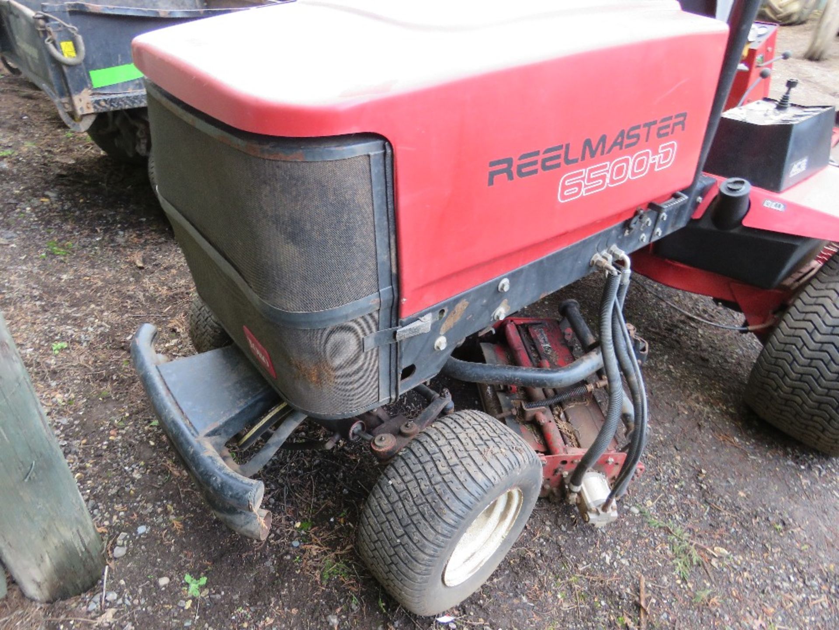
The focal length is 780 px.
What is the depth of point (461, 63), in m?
1.399
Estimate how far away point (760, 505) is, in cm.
225.0
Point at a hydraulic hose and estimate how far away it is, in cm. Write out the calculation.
Pixel: (611, 386)
Opposite edges: (578, 491), (618, 274)
Size in the image = sqrt((618 - 578)^2 + (491 - 274)^2) = 221 px
Real size: about 52.1 cm
Distance from the camera = focal length * real size / size in the image = 780 * 52.1 / 221 = 183.9 cm
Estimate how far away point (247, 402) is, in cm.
172.0
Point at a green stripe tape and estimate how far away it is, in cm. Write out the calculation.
Pixel: (114, 75)
Opposite edges: (91, 79), (139, 71)
Size in the image = sqrt((139 - 91)^2 + (79 - 71)^2) = 49 px
Real size: about 18.0 cm
Distance from the camera = focal length * real size / size in the image = 780 * 18.0 / 49 = 286.5 cm
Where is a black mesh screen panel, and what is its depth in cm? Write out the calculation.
Pixel: (282, 251)
Opposite edges: (154, 90), (370, 407)
Size in the image = sqrt((370 - 154)^2 + (407 - 90)^2) = 384 px
Real size: about 70.9 cm
Distance from the camera = focal length * real size / size in the image = 780 * 70.9 / 384 = 144.0 cm
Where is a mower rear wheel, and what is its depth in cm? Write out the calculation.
Pixel: (448, 510)
Opposite edges: (391, 594), (507, 428)
Size in the image = sqrt((507 - 391)^2 + (594 - 428)^2) = 203 px
Real size: about 44.8 cm
Distance from the camera = focal length * real size / size in the image = 780 * 44.8 / 203 = 172.1 cm
